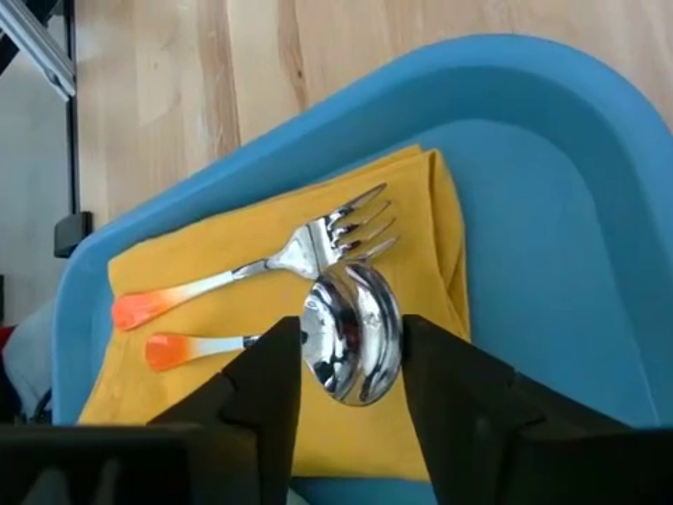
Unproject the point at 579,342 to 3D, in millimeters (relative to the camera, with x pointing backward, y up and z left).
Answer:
(-140, -27, -73)

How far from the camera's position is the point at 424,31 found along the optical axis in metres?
0.18

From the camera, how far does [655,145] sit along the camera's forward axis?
115 millimetres

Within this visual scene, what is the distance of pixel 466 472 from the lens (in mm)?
73

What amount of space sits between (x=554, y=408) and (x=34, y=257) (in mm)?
2705

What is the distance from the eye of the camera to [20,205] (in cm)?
239.8

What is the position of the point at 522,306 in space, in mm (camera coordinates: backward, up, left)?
(-150, -17, -60)

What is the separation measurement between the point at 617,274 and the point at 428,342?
0.259ft

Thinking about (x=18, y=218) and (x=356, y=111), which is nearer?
(x=356, y=111)

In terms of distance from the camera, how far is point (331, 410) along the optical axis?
179mm

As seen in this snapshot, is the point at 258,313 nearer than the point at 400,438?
No

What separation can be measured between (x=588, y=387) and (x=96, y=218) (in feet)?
1.05

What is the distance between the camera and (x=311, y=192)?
0.628ft

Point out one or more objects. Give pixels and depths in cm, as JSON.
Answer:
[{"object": "fork", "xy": [317, 253], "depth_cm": 18.6}, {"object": "spoon", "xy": [348, 337], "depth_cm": 10.8}, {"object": "yellow napkin", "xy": [230, 320], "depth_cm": 21.4}]

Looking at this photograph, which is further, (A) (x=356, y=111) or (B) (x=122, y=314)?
(B) (x=122, y=314)

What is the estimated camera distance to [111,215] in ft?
1.02

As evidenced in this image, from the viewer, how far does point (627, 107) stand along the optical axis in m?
0.12

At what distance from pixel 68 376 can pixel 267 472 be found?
0.966 feet
